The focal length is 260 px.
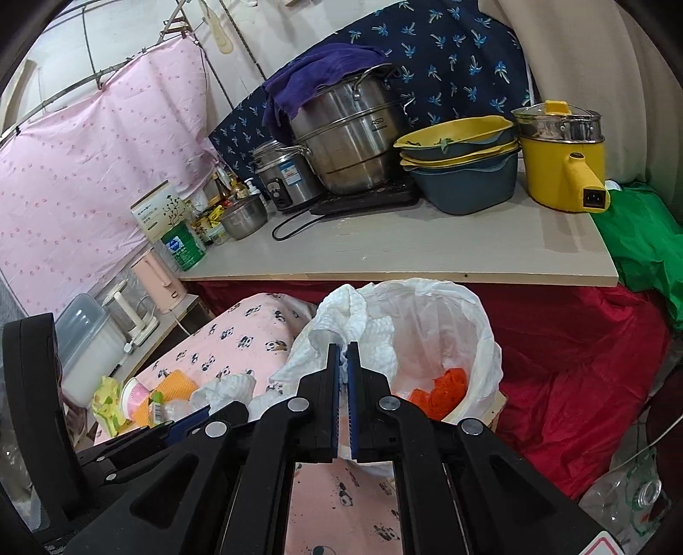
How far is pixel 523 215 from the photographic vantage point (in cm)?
35.2

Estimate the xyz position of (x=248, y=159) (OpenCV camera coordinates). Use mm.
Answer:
(-481, -647, 1170)

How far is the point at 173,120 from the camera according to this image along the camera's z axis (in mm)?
911

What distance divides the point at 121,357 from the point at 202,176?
0.99 metres

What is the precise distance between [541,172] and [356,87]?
1.223ft

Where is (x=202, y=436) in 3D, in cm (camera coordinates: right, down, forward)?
(-4.1, 4.4, 6.1)

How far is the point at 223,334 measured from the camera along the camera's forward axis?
1.623ft

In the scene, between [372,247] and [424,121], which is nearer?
[372,247]

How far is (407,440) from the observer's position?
0.06 meters

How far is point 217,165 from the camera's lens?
124.7 centimetres

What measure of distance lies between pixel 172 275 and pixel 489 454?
108.6 centimetres

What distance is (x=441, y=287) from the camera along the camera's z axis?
0.32 metres

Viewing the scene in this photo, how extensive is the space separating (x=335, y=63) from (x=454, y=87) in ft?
1.34

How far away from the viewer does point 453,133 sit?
1.522ft

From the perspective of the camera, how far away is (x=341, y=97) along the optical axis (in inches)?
17.14

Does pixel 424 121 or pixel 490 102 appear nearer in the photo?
pixel 490 102

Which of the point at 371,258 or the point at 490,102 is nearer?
the point at 371,258
